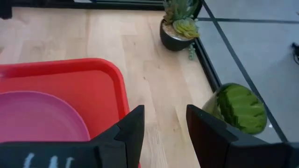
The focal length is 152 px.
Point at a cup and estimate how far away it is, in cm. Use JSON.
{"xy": [239, 108], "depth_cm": 26.8}
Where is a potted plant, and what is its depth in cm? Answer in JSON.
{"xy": [180, 25], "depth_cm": 37.3}
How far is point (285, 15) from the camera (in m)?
2.384
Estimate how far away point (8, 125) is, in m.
0.257
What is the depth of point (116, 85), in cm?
33.7
